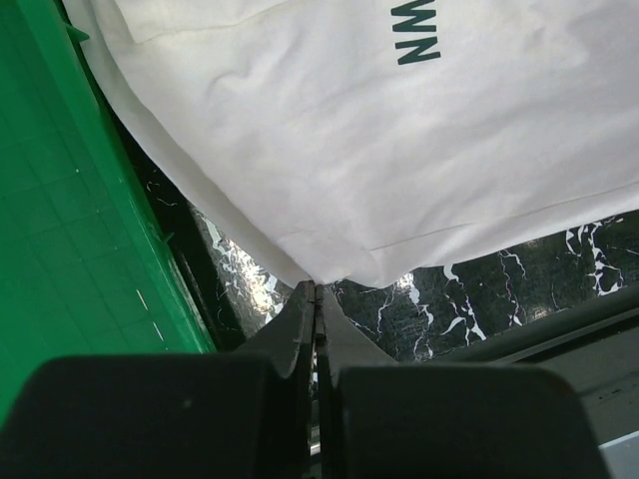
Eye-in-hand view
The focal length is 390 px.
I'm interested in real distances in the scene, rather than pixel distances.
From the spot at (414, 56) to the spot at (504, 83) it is 0.067 m.
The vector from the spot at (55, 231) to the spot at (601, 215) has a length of 0.393 m.
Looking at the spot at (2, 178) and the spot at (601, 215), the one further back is the spot at (601, 215).
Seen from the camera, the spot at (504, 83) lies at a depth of 0.267 m.
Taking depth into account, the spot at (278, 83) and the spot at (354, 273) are 0.135 m apart.
